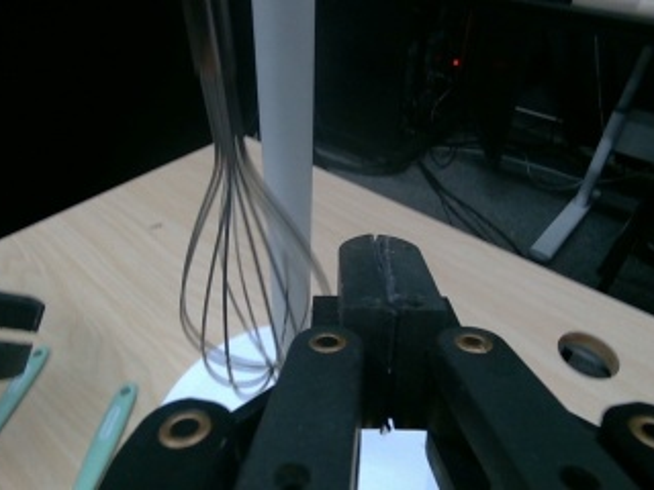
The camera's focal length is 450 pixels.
I need the actual distance from the spot at pixel (583,141) to the spot at pixel (137,186), not the on-screen one.
~1.895 meters
What's the camera depth reading for the spot at pixel (137,186)?
~0.586 meters
0.6 meters — is the spot at pixel (538,331) closer than that to the camera?
yes
Depth to the spot at pixel (393,458), please.
~0.301 meters
Please determine how far apart the spot at pixel (538,331) and the spot at pixel (522,145) are.
~1.816 meters
